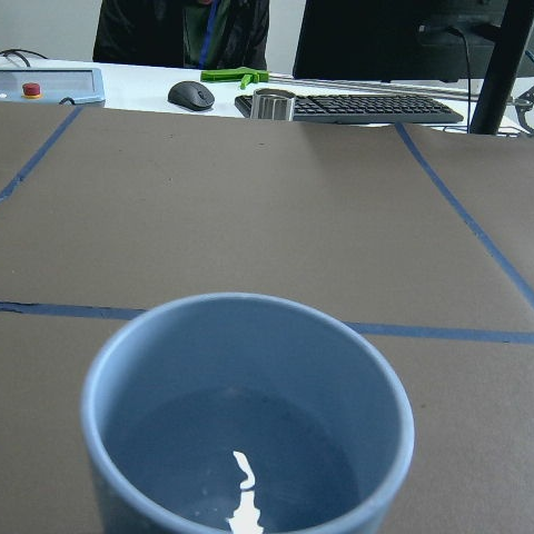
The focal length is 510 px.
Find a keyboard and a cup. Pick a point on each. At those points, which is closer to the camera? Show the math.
Keyboard: pixel (324, 108), depth ~ 99.7 cm
Cup: pixel (240, 414), depth ~ 17.5 cm
Compare the depths: 17.5 < 99.7
Closer to the camera: cup
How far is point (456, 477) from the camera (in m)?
0.232
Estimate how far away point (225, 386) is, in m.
0.171
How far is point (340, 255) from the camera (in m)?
0.389
